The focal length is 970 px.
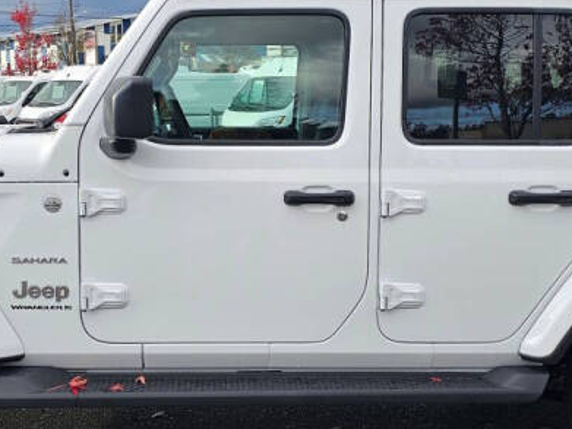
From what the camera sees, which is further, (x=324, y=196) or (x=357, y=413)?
(x=357, y=413)

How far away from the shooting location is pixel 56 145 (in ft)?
11.4

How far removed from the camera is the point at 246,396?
3.43m

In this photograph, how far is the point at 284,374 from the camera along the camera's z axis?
141 inches

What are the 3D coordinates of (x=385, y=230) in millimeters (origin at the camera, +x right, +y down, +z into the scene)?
(358, 59, 3523)

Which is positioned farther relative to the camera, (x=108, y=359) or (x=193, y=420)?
(x=193, y=420)

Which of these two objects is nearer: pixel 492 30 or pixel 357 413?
pixel 492 30

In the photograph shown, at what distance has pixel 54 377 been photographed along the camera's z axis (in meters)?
3.50

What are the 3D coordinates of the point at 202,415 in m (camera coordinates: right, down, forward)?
(-0.42, 1.00, 4.82)

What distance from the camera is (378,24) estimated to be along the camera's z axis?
11.7ft

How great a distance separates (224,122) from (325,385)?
1022 mm

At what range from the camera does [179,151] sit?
349cm

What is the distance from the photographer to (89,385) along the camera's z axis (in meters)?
3.45

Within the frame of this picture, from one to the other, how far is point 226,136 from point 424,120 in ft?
2.39

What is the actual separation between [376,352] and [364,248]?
0.39 metres

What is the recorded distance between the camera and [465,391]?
353 cm

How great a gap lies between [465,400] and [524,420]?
1415 mm

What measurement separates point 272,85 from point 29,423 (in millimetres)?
2158

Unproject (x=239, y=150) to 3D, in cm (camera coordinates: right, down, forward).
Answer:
(-17, -23, 351)

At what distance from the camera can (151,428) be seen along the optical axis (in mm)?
4583

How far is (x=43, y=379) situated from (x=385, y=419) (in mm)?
1943
